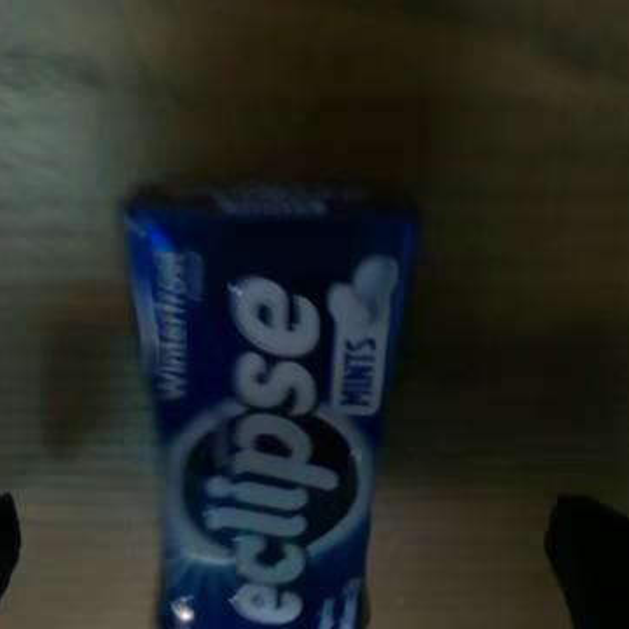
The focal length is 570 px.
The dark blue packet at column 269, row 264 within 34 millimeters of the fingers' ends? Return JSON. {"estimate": false}
